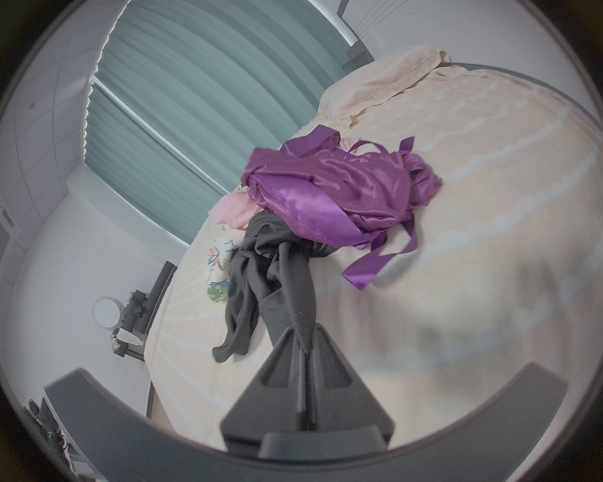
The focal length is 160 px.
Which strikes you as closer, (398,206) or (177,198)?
(398,206)

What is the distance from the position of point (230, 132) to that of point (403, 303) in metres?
1.69

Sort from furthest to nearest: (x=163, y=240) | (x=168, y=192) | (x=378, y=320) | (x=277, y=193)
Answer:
(x=163, y=240) > (x=168, y=192) > (x=277, y=193) > (x=378, y=320)

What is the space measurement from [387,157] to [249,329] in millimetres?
263

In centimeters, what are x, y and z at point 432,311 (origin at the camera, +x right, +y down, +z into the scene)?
(9.3, 5.0, 9.0)

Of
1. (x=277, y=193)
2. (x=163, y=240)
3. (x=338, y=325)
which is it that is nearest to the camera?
(x=338, y=325)

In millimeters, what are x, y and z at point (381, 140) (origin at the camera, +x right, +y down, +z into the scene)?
(143, -179, 243)

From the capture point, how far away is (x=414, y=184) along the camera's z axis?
0.436 ft

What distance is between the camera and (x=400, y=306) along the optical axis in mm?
109

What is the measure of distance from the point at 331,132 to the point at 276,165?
0.578 ft

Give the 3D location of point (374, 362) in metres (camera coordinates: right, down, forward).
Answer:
(0.055, 0.090, 0.097)

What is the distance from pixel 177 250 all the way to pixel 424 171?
3215 millimetres

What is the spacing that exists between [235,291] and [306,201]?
0.17 meters

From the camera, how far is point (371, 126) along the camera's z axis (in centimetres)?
29.7

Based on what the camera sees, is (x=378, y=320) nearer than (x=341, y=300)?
Yes

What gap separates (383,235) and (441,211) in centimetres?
6.2

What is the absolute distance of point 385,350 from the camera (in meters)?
0.10

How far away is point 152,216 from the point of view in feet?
6.86

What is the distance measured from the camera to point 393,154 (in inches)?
5.99

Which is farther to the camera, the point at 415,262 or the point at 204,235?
the point at 204,235

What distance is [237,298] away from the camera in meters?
0.21

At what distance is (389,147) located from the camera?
0.22 meters

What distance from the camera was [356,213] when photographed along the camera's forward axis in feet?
0.44
